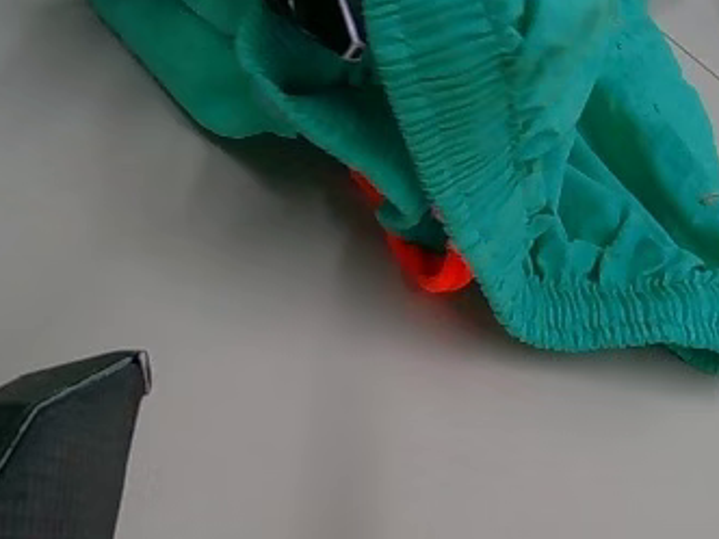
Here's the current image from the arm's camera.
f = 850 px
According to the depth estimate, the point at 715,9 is 20 inches from the camera.
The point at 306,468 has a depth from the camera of 8 inches.
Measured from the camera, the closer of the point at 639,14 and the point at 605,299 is the point at 605,299.
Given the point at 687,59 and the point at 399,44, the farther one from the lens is the point at 687,59.
